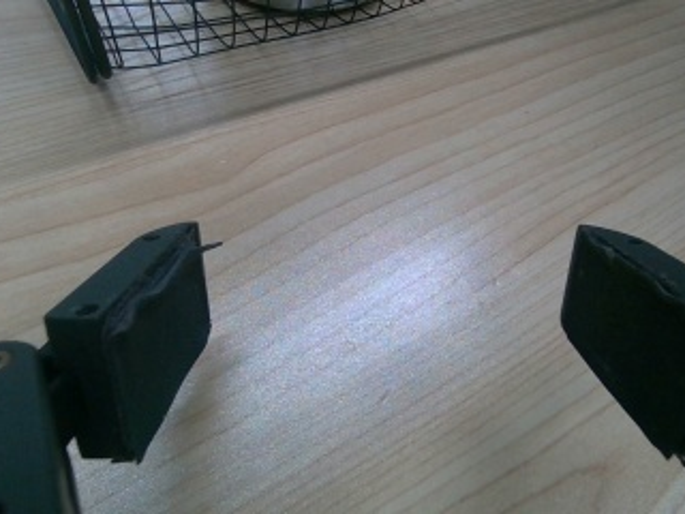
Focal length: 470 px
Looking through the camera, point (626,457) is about 116 millimeters away.
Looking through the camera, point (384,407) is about 116 millimeters away.
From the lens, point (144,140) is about 153 millimeters away.
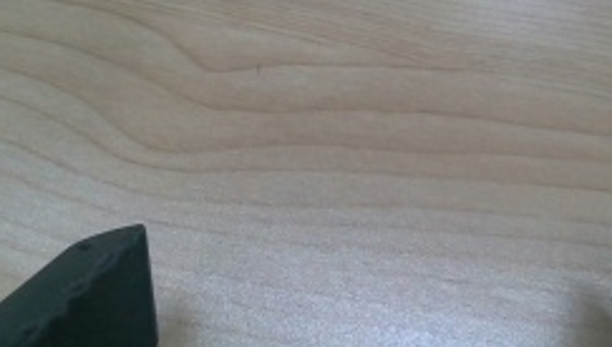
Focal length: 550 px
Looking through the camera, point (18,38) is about 145 millimeters away.
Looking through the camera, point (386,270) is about 108 millimeters away.
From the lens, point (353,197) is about 117 millimeters away.
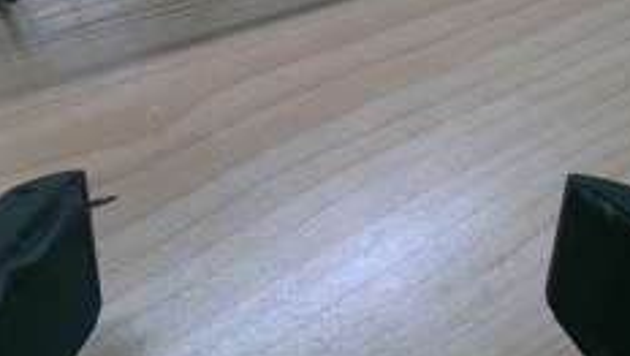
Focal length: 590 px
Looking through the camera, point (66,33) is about 161 millimeters away.
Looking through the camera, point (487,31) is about 192 millimeters away.
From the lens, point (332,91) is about 165 millimeters away.
